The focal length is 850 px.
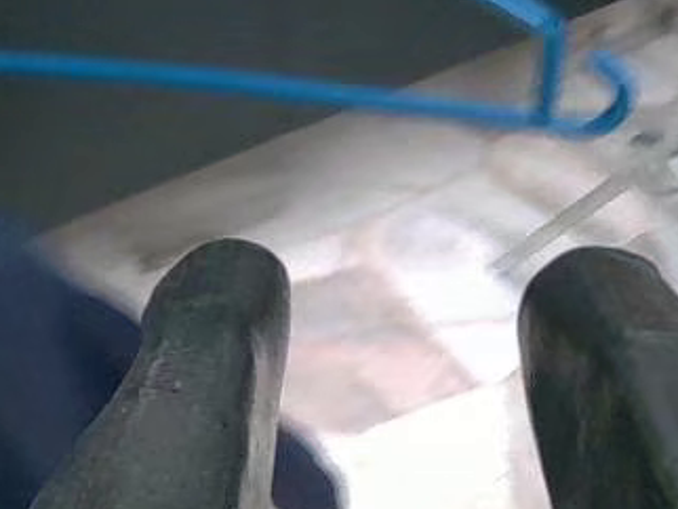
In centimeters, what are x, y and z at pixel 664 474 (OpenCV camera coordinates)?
(2.4, 1.7, 6.3)

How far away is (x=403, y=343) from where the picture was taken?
1027 mm

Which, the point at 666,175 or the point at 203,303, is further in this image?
the point at 666,175

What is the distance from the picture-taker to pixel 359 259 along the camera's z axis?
3.718ft

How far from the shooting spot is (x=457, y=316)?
1050 millimetres

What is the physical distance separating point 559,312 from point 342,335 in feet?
3.13

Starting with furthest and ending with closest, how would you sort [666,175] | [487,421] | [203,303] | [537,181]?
[537,181]
[487,421]
[666,175]
[203,303]

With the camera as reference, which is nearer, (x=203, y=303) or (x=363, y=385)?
(x=203, y=303)

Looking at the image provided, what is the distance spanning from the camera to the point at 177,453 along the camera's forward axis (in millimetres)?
62

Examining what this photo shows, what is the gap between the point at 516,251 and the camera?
40.98 inches

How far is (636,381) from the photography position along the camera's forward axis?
71 millimetres

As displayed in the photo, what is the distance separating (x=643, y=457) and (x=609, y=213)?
45.24 inches

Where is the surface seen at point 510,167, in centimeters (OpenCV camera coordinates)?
(25.2, -12.8, 124.3)

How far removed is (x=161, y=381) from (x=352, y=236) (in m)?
1.10

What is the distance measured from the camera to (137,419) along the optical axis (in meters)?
0.07

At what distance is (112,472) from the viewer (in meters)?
0.06

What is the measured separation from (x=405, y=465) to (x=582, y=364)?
0.85 metres
